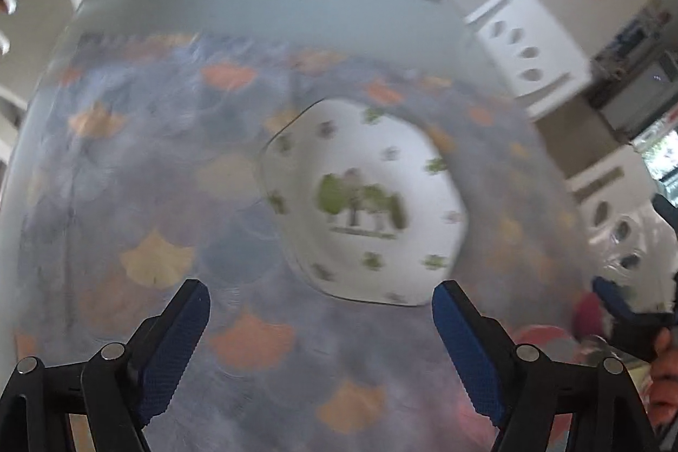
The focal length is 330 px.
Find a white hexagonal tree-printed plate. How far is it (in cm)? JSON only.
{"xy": [367, 206], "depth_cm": 29.0}
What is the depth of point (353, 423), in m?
0.203
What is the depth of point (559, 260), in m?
0.375
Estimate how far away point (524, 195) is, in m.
0.406
